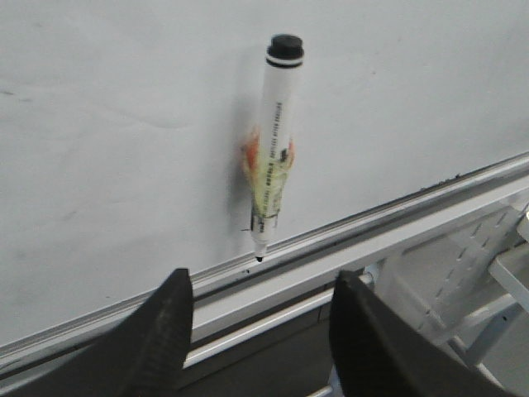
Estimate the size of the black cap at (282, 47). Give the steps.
Actual size ~ 1.3 cm
Edges: (269, 47), (302, 47)
Size in the image = 302 - 269 = 33 px
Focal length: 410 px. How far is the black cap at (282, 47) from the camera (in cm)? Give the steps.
Depth = focal length * actual size / size in the image = 410 * 1.3 / 33 = 16.2 cm
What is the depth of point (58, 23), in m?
0.138
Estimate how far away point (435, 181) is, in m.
0.328
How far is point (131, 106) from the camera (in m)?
0.167
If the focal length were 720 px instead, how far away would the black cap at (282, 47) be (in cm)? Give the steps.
Depth = focal length * actual size / size in the image = 720 * 1.3 / 33 = 28.4 cm
